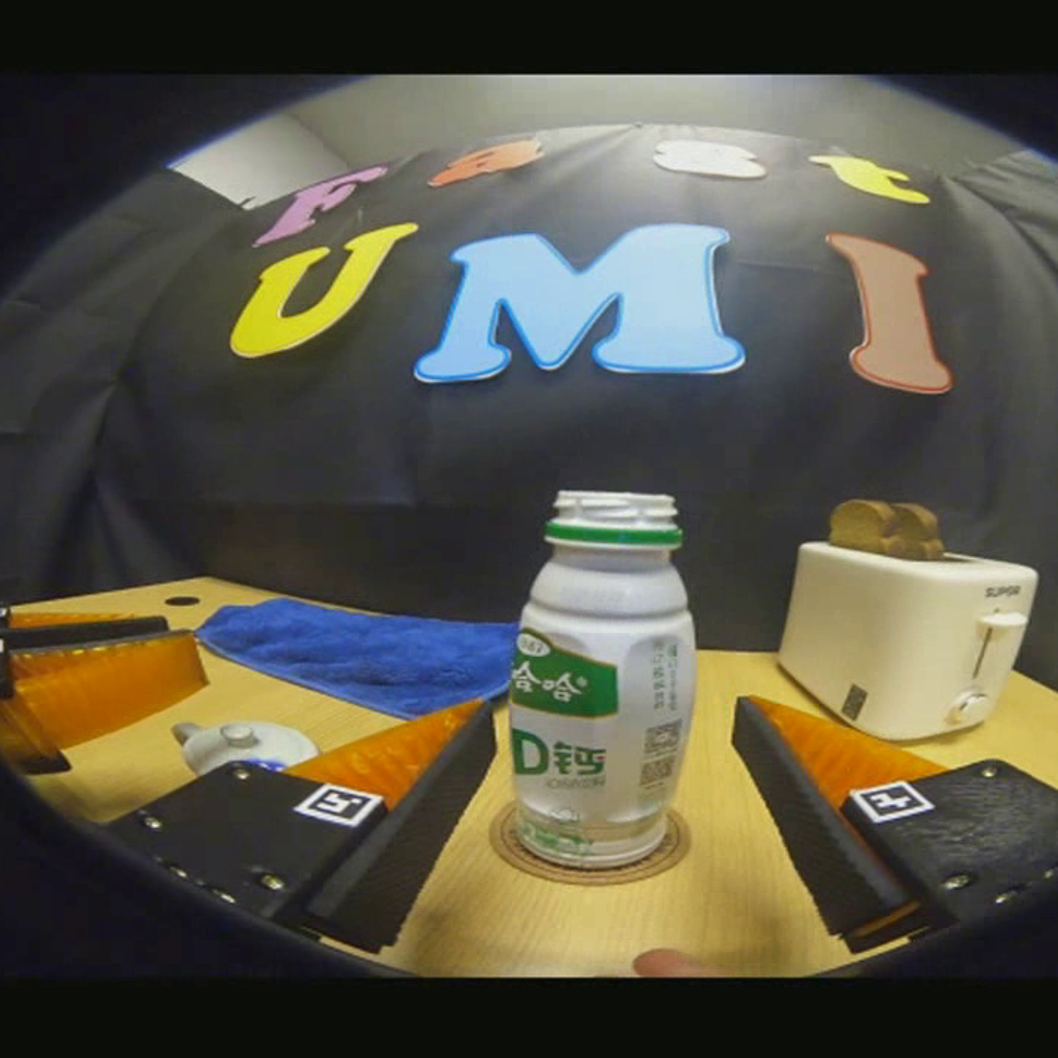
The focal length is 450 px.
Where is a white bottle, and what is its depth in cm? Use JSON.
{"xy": [605, 635], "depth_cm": 12.4}
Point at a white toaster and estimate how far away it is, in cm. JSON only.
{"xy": [900, 642], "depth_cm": 23.1}
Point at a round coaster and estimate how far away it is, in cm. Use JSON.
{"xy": [506, 846], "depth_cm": 16.3}
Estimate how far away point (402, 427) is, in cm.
46.5
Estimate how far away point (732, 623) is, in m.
0.456
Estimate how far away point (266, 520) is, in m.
0.540
